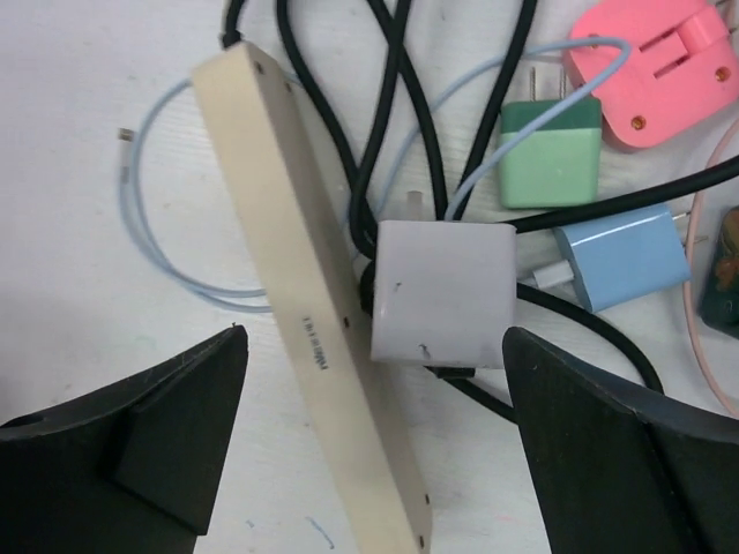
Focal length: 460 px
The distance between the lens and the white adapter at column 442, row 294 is 173 mm.
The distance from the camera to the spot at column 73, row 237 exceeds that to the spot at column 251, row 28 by 34 mm.
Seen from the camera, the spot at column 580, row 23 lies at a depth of 191 mm.
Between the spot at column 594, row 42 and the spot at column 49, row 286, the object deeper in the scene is the spot at column 49, row 286.
